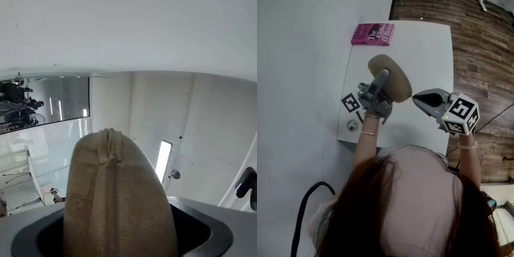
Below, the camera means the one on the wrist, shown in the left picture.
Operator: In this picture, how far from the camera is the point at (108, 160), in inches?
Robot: Looks like 2.8 in.
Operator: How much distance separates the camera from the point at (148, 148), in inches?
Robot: It's roughly 131.1 in from the lens.
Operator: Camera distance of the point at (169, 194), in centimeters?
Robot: It's roughly 292.7 cm from the lens.
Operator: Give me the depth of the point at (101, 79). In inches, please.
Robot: It's roughly 117.6 in from the lens.
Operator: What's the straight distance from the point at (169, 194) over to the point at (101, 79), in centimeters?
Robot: Estimated: 341.2 cm.
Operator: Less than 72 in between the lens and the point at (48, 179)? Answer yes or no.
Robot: No.
